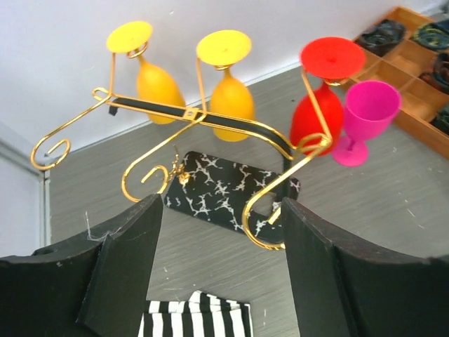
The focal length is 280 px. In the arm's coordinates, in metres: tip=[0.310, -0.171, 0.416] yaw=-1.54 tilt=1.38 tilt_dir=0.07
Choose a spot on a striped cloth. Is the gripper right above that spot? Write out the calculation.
Striped cloth: pixel (208, 315)
Spot straight below the gripper: (262, 283)
Error right in the image ≈ -0.097 m
Error up in the image ≈ -0.053 m
Image right, in the arm's axes = (cos(yaw), sin(yaw)) = (cos(-1.54), sin(-1.54)) = (0.031, -1.000)
Image up, in the arm's axes = (-sin(yaw), cos(yaw)) = (1.000, 0.031)
Move = error right × image right + error up × image up = -0.097 × (0.031, -1.000) + (-0.053) × (1.000, 0.031) = (-0.056, 0.095) m
Goal = tip + move = (0.310, -0.171) + (-0.056, 0.095) = (0.254, -0.076) m
Length of the move = √((-0.056)² + 0.095²) = 0.110 m
Lined up (within 0.02 m)? 0.110 ≥ 0.02, so no
